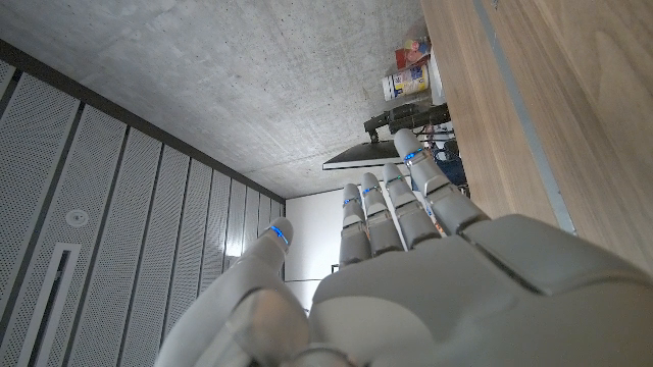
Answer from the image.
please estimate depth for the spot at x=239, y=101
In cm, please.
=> approx. 126.8 centimeters
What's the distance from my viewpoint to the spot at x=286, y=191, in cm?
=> approx. 247.2 centimeters
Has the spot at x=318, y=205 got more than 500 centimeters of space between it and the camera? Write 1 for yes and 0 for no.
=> 0
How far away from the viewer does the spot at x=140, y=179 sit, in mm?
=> approx. 1303 millimeters
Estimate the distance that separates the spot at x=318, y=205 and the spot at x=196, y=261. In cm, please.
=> approx. 131.3 centimeters
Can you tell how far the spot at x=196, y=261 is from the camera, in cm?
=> approx. 155.1 centimeters
